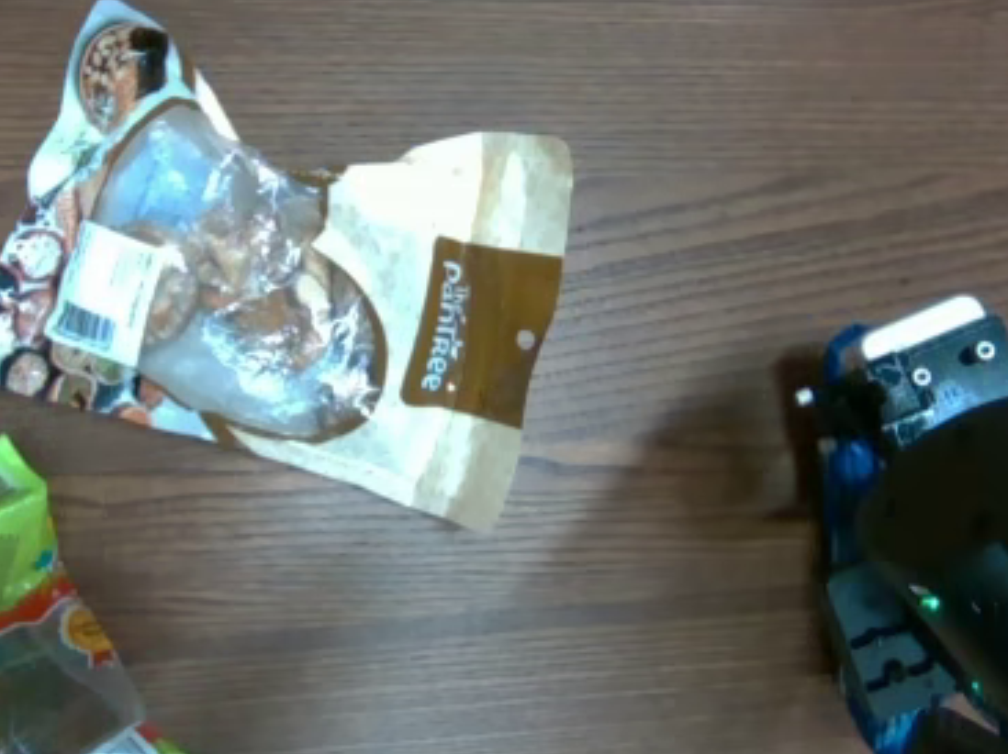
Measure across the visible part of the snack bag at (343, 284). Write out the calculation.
Physical size ≈ 21.5 cm
Edge pixels: (28, 185), (538, 346)
Size in the image = sqrt((538 - 28)^2 + (346 - 185)^2) = 535 px
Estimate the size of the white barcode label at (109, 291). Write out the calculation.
Physical size ≈ 4.6 cm
Edge pixels: (90, 350), (128, 237)
Size in the image = sqrt((128 - 90)^2 + (350 - 237)^2) = 119 px
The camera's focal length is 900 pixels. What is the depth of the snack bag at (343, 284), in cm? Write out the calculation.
Depth = focal length * physical size / size in the image = 900 * 21.5 / 535 = 36.2 cm
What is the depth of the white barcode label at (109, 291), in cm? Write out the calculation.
Depth = focal length * physical size / size in the image = 900 * 4.6 / 119 = 34.8 cm
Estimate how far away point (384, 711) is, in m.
0.38
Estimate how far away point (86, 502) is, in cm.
36.7
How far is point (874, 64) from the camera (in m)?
0.43
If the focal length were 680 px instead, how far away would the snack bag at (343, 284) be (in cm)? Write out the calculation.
Depth = focal length * physical size / size in the image = 680 * 21.5 / 535 = 27.3 cm
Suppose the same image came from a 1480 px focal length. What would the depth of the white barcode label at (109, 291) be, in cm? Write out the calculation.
Depth = focal length * physical size / size in the image = 1480 * 4.6 / 119 = 57.2 cm
